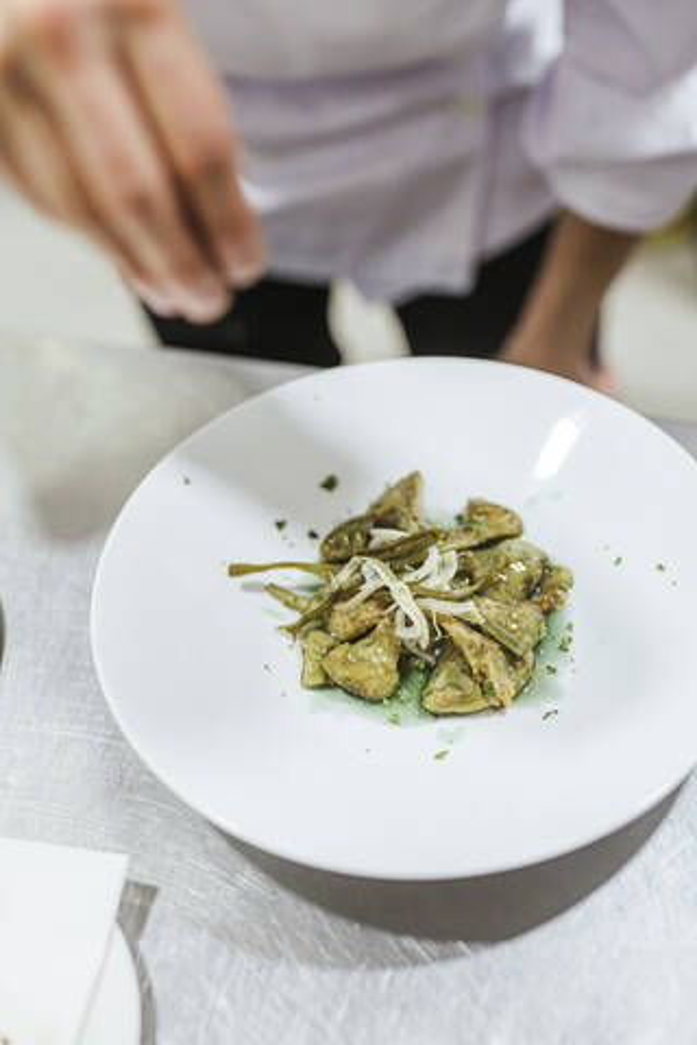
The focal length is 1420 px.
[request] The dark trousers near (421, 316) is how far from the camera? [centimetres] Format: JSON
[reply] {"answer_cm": 117.5}
